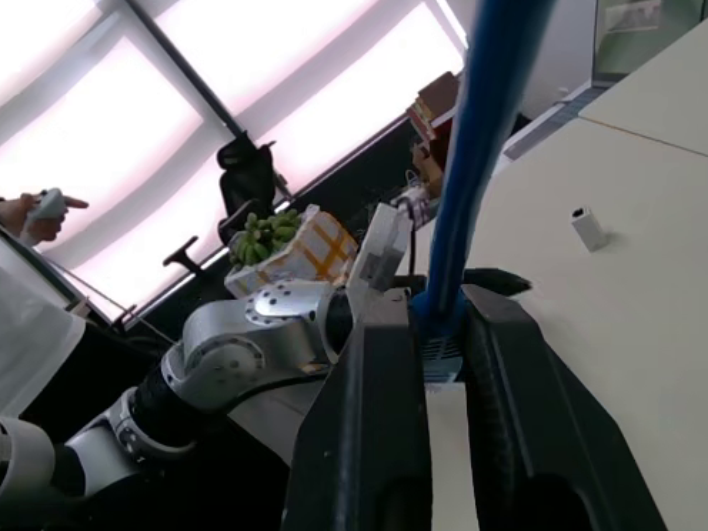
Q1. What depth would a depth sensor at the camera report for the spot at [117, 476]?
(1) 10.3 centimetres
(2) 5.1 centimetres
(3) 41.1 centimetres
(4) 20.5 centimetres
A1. 3

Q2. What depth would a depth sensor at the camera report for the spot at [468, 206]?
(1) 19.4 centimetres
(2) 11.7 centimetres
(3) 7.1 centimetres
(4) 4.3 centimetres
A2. 3

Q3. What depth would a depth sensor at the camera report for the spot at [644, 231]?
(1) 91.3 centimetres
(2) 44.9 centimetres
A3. 2

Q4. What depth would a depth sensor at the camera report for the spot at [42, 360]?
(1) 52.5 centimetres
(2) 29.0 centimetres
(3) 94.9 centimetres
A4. 3

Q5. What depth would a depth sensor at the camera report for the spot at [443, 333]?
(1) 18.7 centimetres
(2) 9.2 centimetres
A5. 2

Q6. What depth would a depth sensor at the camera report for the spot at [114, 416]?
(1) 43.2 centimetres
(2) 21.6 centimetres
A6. 1

